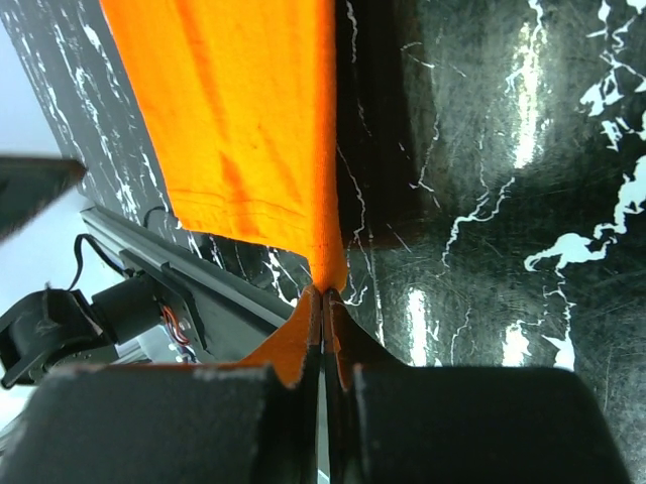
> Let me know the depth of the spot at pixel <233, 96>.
7.6 in or so.
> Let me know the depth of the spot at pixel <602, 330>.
4.5 in or so.
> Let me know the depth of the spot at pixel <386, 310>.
7.2 in or so.
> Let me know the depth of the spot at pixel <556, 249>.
4.5 in or so.
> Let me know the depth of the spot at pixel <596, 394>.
4.9 in or so.
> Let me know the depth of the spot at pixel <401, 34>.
4.8 in or so.
